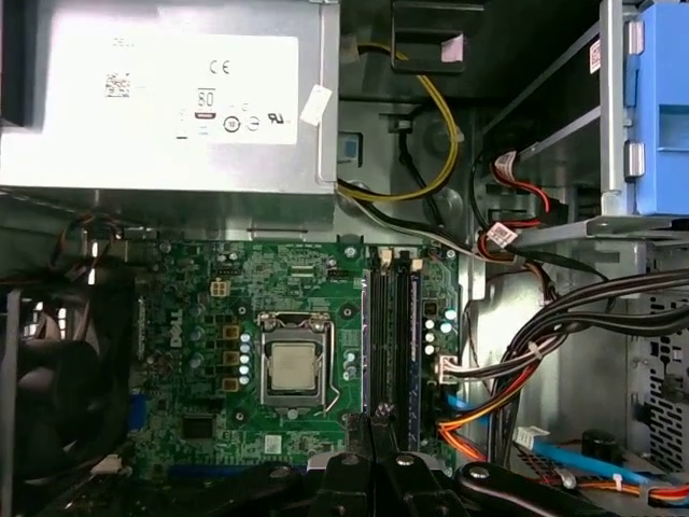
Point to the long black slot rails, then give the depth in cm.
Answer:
[413, 323], 29.5 cm

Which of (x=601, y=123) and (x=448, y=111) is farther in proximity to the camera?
(x=448, y=111)

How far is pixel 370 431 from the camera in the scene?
140mm

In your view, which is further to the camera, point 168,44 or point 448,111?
point 448,111

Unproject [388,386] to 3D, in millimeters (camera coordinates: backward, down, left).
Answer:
(-301, 86, -32)

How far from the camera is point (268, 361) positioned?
0.30 meters

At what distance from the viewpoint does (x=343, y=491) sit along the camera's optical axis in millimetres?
94

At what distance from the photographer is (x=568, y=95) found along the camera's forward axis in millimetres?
204

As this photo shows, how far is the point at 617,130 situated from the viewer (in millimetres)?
166

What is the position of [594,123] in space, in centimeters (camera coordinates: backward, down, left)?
(-18.6, -6.2, -11.1)

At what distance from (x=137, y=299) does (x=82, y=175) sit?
0.16 meters

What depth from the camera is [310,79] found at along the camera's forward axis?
0.17 meters

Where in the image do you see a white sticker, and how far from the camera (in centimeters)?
(160, 98), 16.5 centimeters

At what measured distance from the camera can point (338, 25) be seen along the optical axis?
16.8 centimetres

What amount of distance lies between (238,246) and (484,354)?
202 mm

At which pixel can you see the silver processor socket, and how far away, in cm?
(294, 366), 30.0 cm

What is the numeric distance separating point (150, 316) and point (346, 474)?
24.2cm

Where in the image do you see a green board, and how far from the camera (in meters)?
(195, 323), 0.304 meters

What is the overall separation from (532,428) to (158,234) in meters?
0.29

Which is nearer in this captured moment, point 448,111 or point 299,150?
point 299,150

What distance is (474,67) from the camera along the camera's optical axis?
0.853ft
